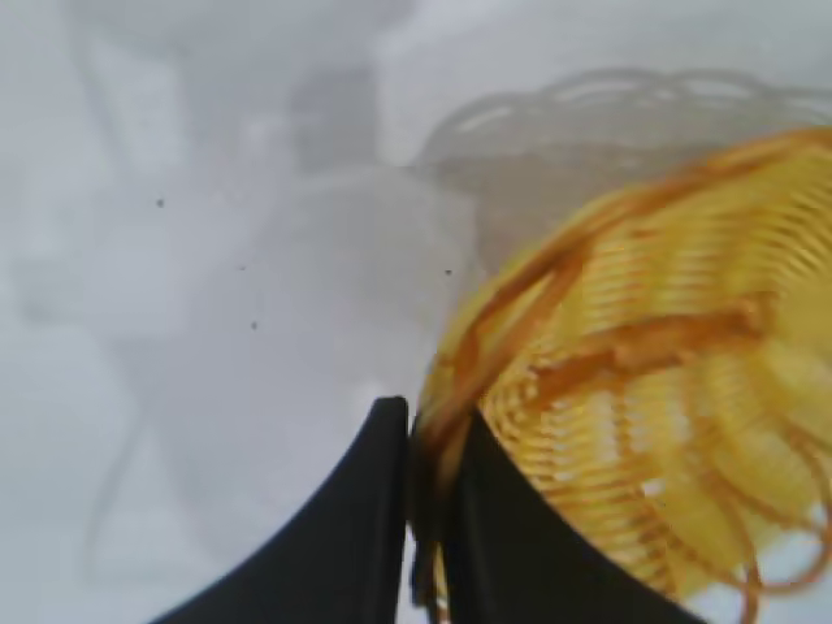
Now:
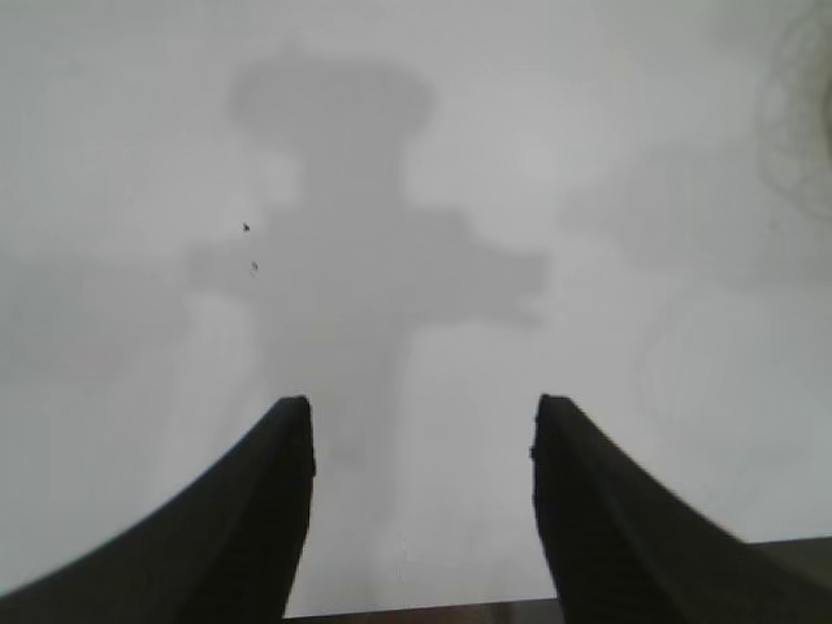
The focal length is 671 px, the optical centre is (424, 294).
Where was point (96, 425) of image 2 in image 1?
out of view
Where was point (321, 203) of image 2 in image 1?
out of view
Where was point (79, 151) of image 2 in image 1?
out of view
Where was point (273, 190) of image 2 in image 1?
out of view
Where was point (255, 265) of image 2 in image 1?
out of view
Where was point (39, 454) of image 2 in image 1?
out of view
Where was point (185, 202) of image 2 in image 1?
out of view
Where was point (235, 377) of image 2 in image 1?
out of view
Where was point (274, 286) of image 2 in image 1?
out of view
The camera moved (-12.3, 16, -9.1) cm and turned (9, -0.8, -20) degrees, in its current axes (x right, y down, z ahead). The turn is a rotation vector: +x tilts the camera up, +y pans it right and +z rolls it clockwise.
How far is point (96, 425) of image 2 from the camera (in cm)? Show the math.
Match in image 1: out of view, so can't triangulate
Depth by eye: about 36.2 cm
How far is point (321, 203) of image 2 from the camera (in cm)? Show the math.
Match in image 1: out of view, so can't triangulate
Depth by eye: about 32.8 cm
